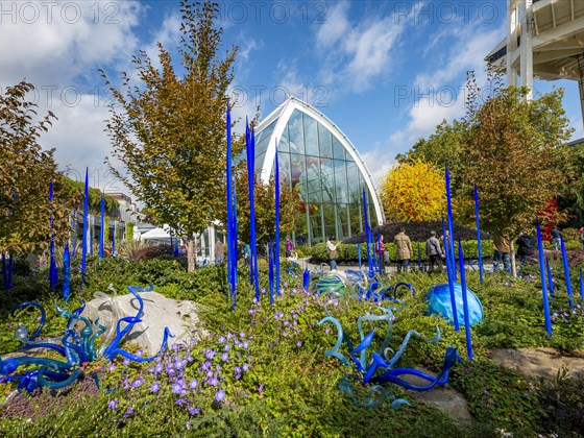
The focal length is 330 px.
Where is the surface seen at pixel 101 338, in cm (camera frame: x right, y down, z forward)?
(-208, 130, 358)

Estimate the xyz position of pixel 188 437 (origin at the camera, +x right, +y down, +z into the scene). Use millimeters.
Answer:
(-601, 1263, 1902)

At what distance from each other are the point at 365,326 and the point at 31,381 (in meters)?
3.08

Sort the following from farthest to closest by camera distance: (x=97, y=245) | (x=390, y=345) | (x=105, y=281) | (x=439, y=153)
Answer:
(x=439, y=153) > (x=97, y=245) > (x=105, y=281) > (x=390, y=345)

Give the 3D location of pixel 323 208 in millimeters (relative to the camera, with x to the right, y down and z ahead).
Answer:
(1974, -687, 20637)

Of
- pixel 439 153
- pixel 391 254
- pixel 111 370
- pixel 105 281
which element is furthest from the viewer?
pixel 439 153

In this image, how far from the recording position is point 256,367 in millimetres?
2758

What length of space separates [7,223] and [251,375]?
9.87 ft

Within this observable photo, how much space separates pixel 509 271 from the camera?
24.3 ft

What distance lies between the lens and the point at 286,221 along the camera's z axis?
401 inches

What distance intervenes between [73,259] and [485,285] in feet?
29.3

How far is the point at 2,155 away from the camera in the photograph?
10.6ft

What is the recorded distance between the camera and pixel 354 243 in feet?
51.6

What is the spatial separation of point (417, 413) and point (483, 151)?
6.20 metres

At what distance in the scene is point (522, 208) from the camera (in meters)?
6.30

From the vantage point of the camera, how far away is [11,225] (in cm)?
344

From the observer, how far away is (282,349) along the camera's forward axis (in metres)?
3.05

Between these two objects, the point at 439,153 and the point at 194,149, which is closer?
the point at 194,149

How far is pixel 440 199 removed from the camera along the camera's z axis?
1727cm

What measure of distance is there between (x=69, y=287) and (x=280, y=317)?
356 centimetres

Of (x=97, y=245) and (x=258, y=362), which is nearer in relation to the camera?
(x=258, y=362)

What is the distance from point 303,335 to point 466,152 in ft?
25.3

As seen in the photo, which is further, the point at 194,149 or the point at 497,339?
the point at 194,149
